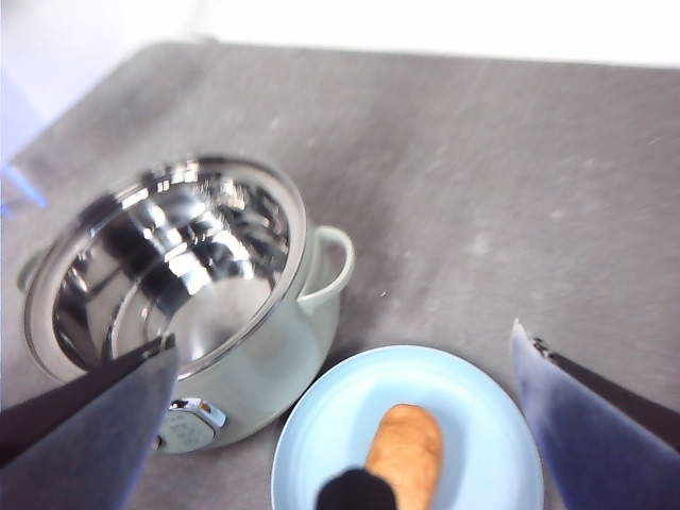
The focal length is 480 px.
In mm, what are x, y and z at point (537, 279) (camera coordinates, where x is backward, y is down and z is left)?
(-461, 25, -181)

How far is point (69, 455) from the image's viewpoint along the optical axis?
0.273ft

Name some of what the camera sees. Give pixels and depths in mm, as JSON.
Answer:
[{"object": "plate", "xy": [320, 447], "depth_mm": 396}]

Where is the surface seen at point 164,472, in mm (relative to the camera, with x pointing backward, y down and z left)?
(-419, 191, 161)

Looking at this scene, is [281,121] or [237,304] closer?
[237,304]

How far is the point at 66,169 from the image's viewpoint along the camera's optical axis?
0.74 meters

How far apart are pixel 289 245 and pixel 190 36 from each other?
28.99 inches

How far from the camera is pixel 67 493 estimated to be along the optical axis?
0.08m

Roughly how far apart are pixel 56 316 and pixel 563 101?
603 millimetres

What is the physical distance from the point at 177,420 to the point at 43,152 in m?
0.65

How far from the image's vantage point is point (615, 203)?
1.627 ft

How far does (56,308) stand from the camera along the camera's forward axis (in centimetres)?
39.9

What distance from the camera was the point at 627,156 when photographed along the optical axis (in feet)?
1.74

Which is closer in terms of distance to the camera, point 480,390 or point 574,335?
point 480,390

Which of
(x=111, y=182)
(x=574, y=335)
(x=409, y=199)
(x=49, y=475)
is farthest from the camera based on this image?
(x=111, y=182)

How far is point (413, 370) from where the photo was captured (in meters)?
0.42

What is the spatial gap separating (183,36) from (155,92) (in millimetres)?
182

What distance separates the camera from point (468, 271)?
483 mm
